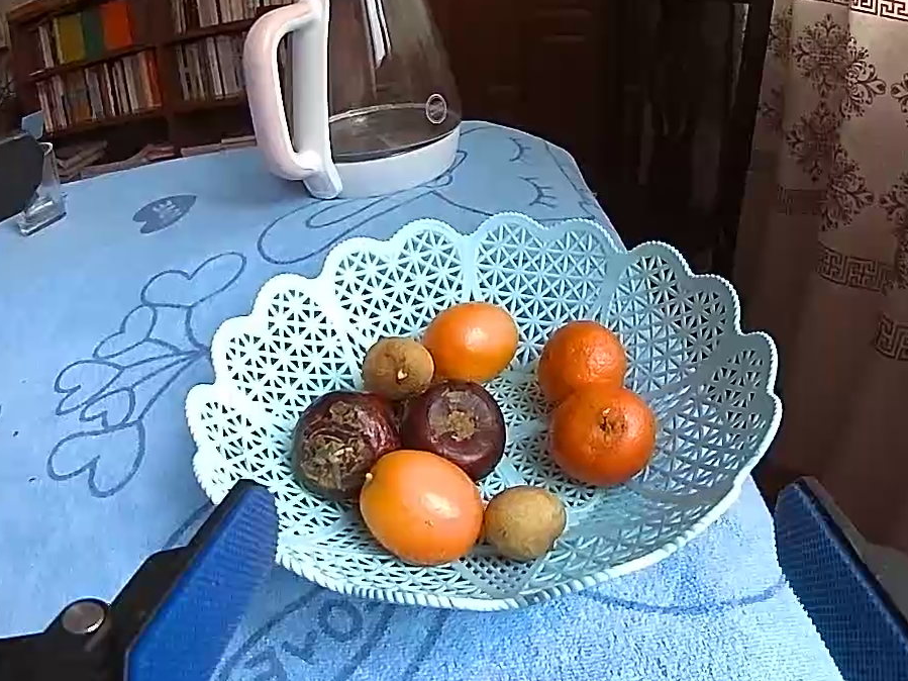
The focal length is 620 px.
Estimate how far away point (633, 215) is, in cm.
137.0
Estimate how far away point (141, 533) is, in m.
0.21
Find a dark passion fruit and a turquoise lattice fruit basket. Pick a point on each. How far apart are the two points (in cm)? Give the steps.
Dark passion fruit: at (457, 422), depth ≈ 22.6 cm
Turquoise lattice fruit basket: at (704, 376), depth ≈ 24.2 cm
Difference across the image ≈ 9.9 cm
Depth difference = 24.2 - 22.6 = 1.6 cm
Total distance = sqrt(difference across the image^2 + depth difference^2) = sqrt(9.9^2 + 1.6^2) = 10.0 cm
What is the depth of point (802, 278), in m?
1.06
